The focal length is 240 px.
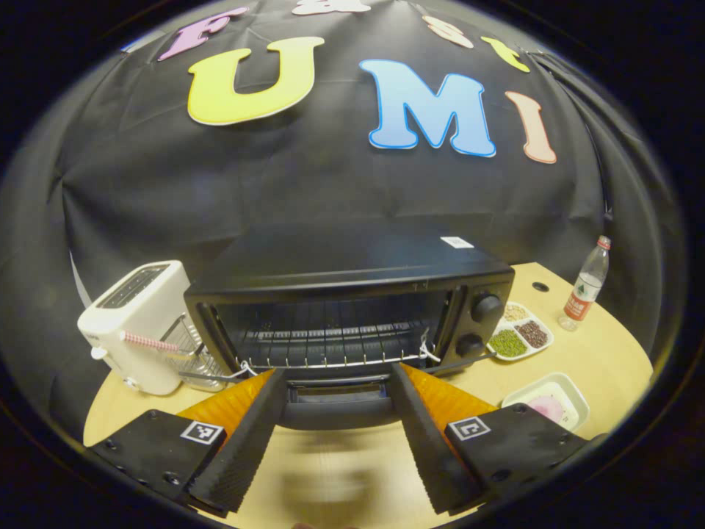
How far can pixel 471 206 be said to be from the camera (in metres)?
0.535

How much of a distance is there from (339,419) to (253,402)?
0.224ft

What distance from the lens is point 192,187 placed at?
40.7cm

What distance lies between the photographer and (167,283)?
288 mm

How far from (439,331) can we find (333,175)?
39.1 centimetres

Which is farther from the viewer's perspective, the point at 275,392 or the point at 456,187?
the point at 456,187

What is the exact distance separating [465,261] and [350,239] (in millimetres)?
151

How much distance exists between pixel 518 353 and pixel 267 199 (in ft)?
1.918

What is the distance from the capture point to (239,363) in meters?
0.240

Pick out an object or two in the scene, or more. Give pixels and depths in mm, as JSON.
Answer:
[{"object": "white toaster", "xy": [138, 323], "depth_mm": 205}, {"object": "black electric oven", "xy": [346, 271], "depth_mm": 220}]

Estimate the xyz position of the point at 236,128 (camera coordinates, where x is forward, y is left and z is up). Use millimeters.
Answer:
(367, 232, 324)

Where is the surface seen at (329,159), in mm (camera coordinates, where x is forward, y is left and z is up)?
(442, 44, 249)

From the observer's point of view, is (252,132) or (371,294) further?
(252,132)

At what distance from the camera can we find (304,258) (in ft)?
0.830

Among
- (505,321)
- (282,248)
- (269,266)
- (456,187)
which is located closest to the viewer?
(269,266)

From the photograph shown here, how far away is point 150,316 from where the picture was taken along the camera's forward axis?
23.4 cm

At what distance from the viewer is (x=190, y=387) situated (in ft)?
0.845

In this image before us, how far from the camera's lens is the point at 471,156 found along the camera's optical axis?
475 millimetres
